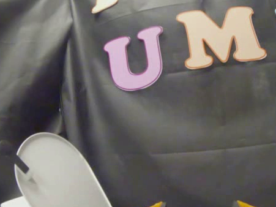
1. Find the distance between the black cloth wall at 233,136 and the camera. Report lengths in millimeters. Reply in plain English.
The camera sees the black cloth wall at 233,136 at a depth of 692 mm.
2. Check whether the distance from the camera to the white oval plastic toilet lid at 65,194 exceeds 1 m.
No.
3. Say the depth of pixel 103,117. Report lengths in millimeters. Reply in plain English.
The z-distance from the camera to pixel 103,117 is 917 mm.
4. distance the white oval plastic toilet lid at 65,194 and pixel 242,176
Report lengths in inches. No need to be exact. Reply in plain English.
The Euclidean distance from the white oval plastic toilet lid at 65,194 to pixel 242,176 measures 26 in.
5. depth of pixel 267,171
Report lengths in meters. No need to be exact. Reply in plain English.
Pixel 267,171 has a depth from the camera of 0.62 m.
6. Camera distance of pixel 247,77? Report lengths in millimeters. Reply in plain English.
In camera coordinates, pixel 247,77 has a depth of 706 mm.
